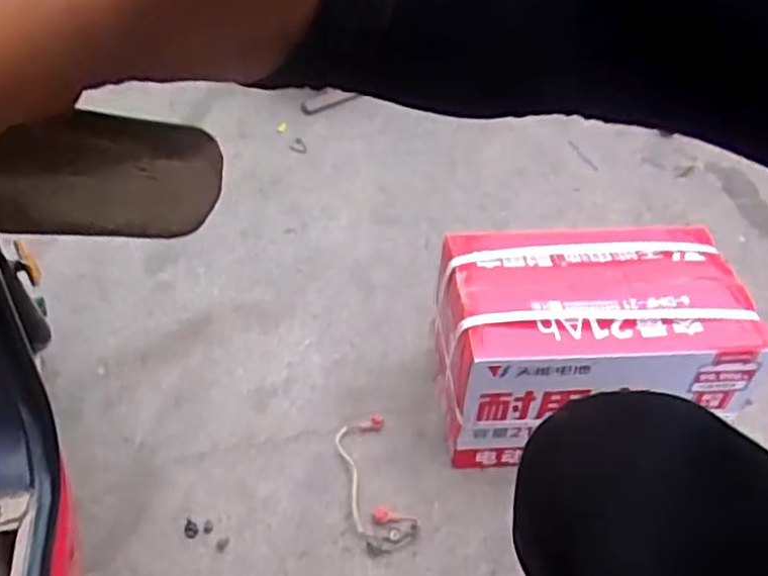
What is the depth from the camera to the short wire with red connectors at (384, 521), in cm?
79.1
